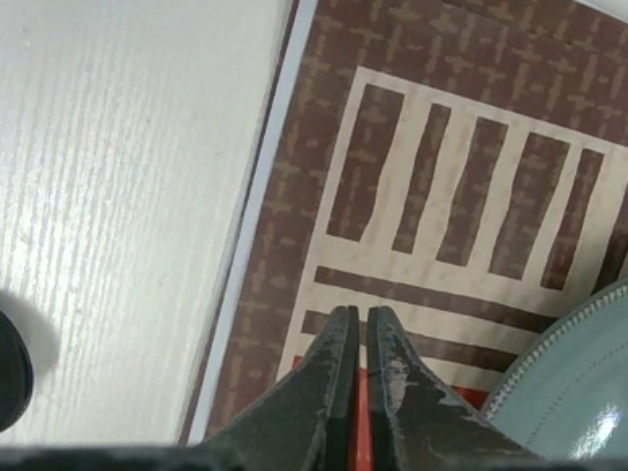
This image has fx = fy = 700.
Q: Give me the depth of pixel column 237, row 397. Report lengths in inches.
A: Depth: 10.3 inches.
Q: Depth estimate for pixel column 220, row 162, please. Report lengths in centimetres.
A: Roughly 24.5 centimetres.
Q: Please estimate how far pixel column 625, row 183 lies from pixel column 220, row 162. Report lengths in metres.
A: Close to 0.153 metres.
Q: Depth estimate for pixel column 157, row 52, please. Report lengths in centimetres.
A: Roughly 23.5 centimetres from the viewpoint.
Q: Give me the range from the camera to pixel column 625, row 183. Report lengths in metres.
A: I'd estimate 0.261 metres.
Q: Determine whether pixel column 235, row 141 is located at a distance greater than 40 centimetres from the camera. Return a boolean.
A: false
